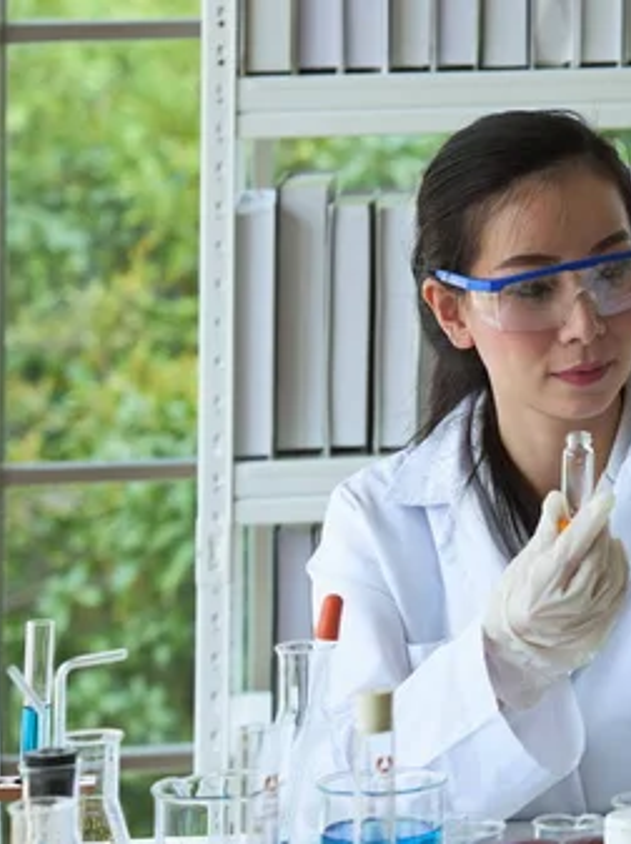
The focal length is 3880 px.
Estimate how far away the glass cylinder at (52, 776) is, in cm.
304.9
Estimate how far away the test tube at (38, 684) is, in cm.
323.0
